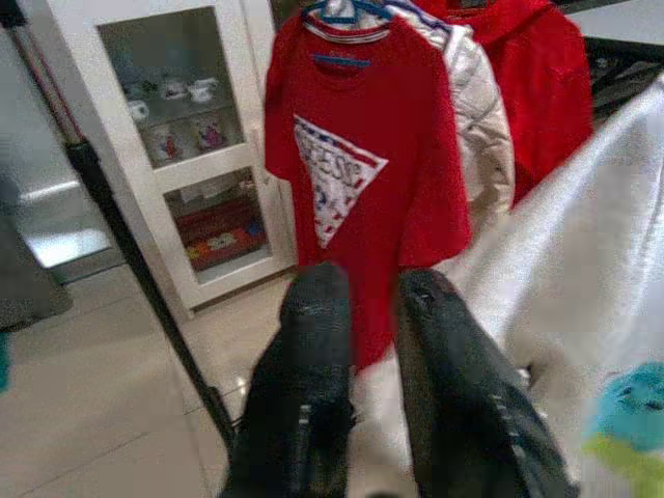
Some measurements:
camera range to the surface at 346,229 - 68.6 cm
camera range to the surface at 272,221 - 123.5 cm
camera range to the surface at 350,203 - 64.7 cm
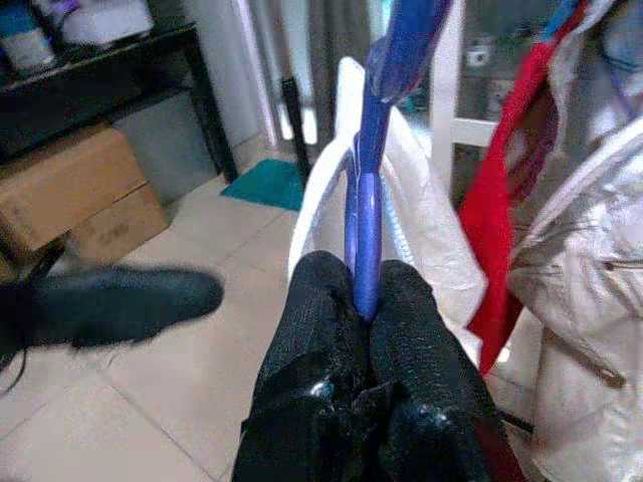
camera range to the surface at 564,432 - 47.9 cm
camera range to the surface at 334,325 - 6.6 cm
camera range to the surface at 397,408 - 5.8 cm
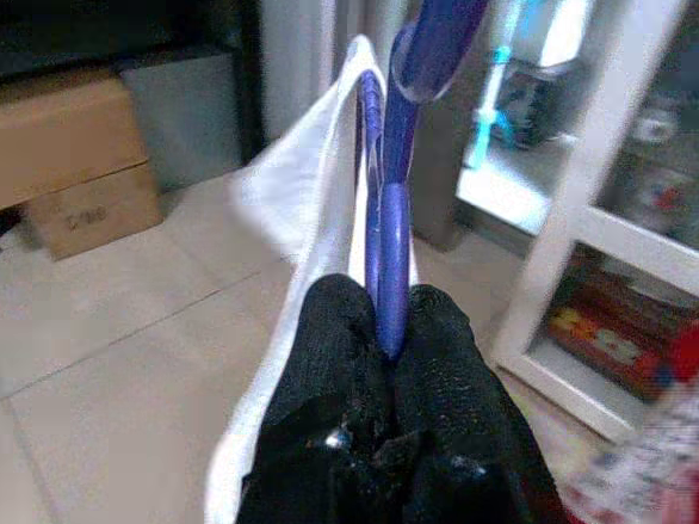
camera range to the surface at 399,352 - 7.6 cm
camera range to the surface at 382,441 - 6.3 cm
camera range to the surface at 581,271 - 91.2 cm
